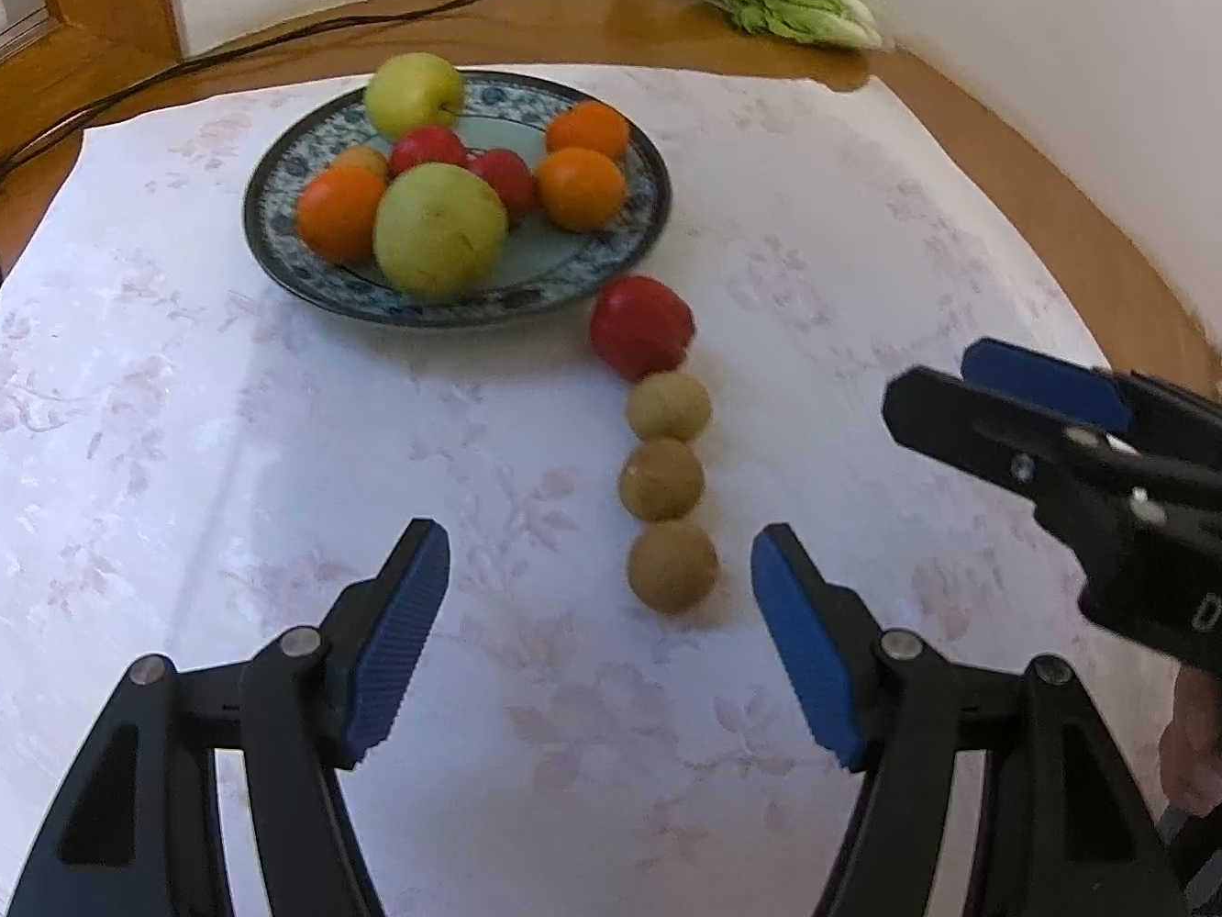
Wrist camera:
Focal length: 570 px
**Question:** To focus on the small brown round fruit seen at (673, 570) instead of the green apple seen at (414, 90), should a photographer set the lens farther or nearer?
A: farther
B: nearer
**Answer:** B

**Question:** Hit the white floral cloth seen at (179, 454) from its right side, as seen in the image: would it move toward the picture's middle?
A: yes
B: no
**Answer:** B

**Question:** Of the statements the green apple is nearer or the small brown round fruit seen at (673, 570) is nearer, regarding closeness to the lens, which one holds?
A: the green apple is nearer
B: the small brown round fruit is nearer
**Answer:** B

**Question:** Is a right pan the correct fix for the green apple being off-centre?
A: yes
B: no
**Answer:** B

